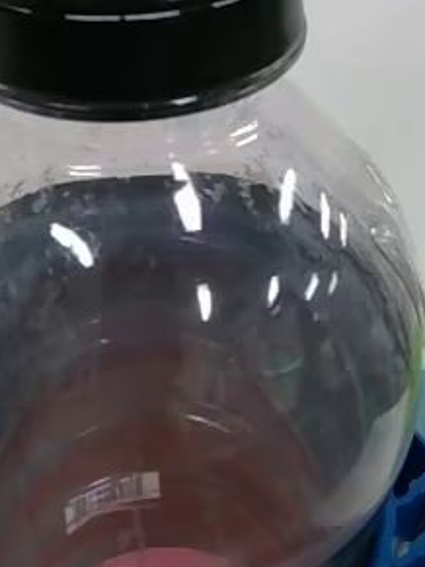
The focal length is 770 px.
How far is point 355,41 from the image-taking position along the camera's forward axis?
1.083ft

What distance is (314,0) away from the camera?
31.2cm

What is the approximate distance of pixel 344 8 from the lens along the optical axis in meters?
0.320

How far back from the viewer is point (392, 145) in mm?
366
